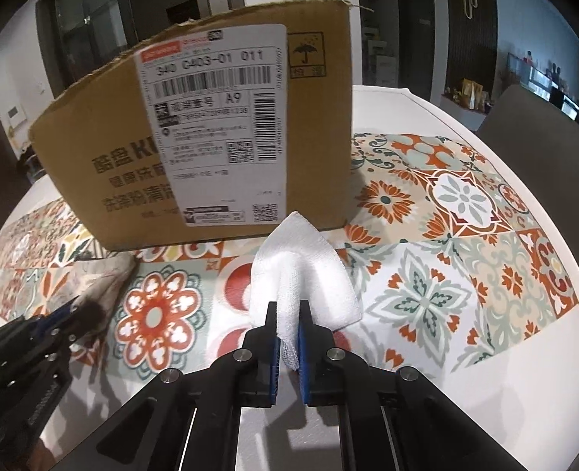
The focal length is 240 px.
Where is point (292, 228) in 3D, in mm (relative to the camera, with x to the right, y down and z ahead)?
(2, -4, 141)

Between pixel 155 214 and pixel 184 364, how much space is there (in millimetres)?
105

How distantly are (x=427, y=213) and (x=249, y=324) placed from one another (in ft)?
0.541

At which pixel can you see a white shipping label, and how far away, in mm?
[214, 133], 112 mm

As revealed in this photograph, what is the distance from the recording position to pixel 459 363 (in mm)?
98

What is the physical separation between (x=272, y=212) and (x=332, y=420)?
0.429 feet

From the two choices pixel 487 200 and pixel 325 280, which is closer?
pixel 325 280

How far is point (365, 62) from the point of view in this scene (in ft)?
8.165

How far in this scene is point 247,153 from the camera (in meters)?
0.124

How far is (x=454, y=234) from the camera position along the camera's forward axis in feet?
0.526

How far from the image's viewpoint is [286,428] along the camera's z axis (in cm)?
9.1

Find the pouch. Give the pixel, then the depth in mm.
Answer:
(105,281), 141 mm

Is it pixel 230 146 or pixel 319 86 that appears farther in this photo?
pixel 230 146

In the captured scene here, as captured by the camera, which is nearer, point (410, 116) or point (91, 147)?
point (91, 147)

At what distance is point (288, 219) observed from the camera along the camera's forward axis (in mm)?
142

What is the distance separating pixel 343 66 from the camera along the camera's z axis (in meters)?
0.088

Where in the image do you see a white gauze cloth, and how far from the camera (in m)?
(303, 272), 0.130 m

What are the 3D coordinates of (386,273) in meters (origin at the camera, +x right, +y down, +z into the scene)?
(0.063, 0.024, 0.145)

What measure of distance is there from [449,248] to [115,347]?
260mm

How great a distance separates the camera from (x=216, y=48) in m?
0.078
